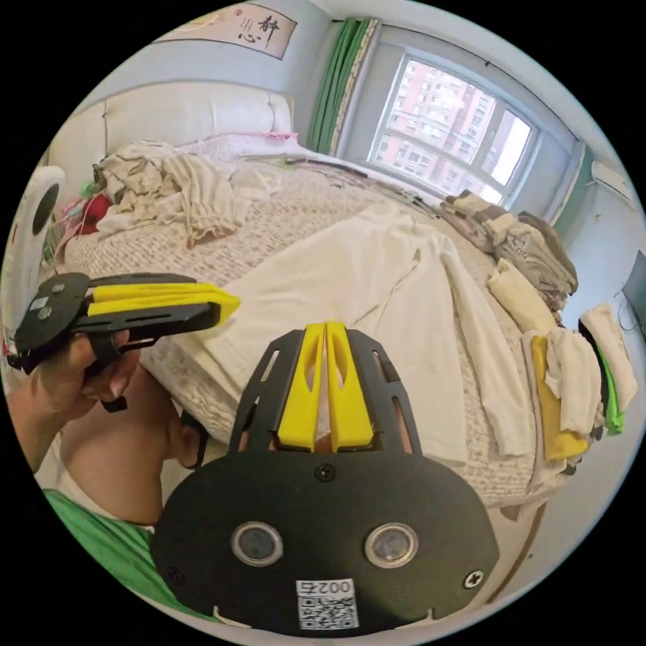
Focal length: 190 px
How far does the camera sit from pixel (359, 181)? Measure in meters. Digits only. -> 0.837
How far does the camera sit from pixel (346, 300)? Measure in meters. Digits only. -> 0.243
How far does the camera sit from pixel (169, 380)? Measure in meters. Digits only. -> 0.174
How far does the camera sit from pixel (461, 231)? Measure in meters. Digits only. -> 0.704
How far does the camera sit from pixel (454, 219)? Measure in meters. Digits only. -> 0.718
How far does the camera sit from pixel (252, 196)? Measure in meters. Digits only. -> 0.399
